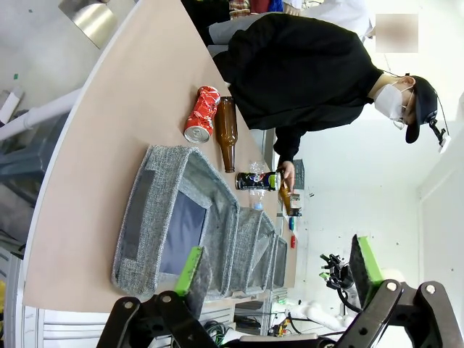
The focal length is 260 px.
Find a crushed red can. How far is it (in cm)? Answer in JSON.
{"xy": [199, 125], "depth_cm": 50.4}
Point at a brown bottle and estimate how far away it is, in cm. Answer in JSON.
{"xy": [226, 116], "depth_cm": 63.7}
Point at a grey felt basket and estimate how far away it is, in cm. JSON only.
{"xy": [170, 170], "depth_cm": 35.5}
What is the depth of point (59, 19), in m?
0.825
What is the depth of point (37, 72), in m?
0.780
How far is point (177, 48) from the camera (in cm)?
48.7
